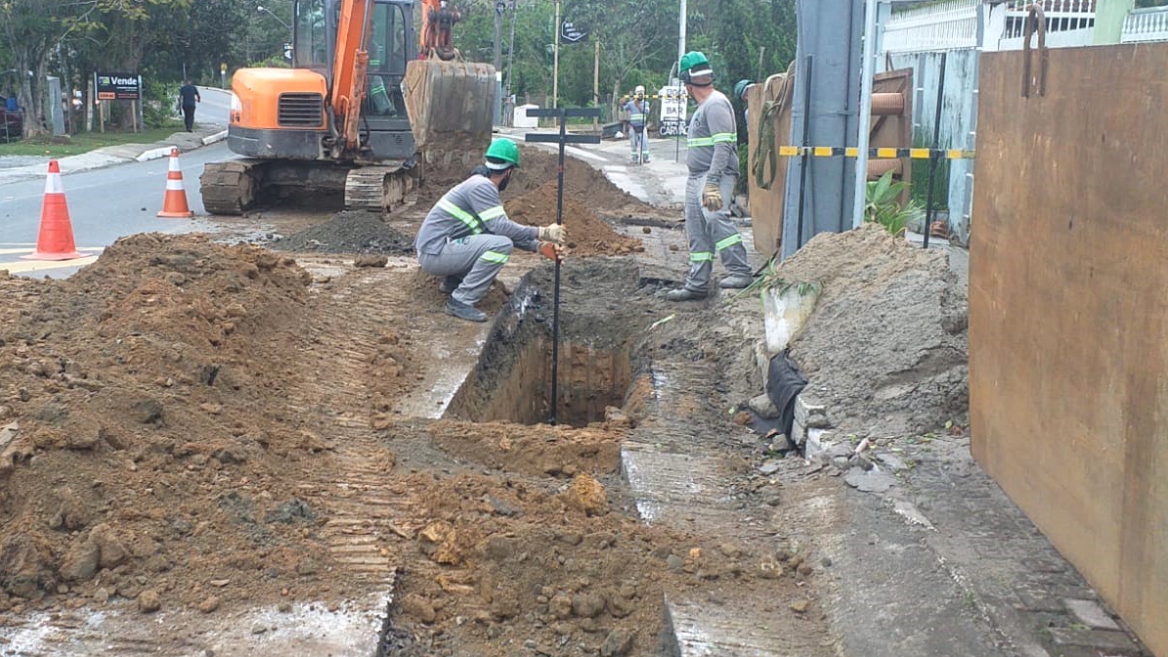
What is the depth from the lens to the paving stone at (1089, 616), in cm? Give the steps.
Edges: (1065, 599), (1119, 628)
Actual size across the line of sight ≈ 17.7 cm
Size in the image = √((1119 - 1065)² + (628 - 599)²) = 61 px
Focal length ≈ 1220 px
Depth = focal length × actual size / size in the image = 1220 × 17.7 / 61 = 354.0 cm
